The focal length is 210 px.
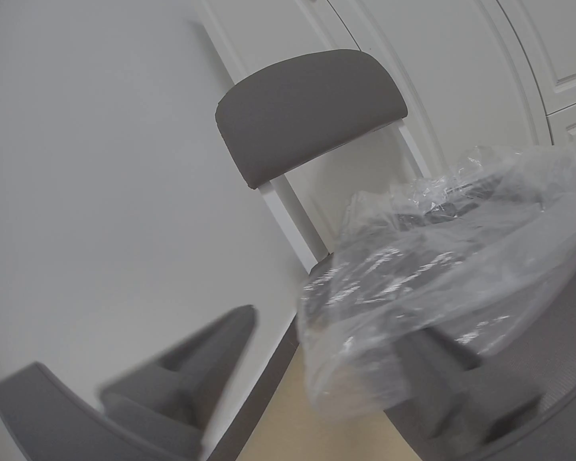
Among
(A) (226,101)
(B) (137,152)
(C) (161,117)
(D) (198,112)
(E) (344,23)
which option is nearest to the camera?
(A) (226,101)

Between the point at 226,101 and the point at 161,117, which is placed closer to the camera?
the point at 226,101

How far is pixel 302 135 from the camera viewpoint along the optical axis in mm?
336

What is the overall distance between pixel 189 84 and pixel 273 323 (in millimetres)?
991

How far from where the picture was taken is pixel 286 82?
325mm

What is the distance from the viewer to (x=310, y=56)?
1.085 feet

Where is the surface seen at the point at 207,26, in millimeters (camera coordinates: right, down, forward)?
(-330, -721, 524)

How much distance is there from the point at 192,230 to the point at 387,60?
728 millimetres

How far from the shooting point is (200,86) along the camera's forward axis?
0.730m

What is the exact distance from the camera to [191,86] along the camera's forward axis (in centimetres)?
69.3

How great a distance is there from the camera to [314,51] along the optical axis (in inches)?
17.12

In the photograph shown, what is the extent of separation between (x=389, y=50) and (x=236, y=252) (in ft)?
2.520

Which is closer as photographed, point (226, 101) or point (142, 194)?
point (226, 101)

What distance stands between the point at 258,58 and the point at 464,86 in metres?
0.594

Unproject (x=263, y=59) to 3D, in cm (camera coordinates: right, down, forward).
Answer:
(-9.4, -51.6, 51.0)

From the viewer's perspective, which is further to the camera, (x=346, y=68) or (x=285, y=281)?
(x=285, y=281)

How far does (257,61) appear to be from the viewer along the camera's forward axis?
0.521m

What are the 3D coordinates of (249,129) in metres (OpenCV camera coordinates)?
(-0.068, -0.166, 0.321)

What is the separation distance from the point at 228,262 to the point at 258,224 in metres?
0.209

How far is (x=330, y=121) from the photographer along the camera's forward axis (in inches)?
13.33

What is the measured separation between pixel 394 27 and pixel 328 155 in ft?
1.300

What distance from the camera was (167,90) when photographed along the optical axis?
23.95 inches

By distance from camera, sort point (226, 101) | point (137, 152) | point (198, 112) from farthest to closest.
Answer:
point (198, 112)
point (137, 152)
point (226, 101)
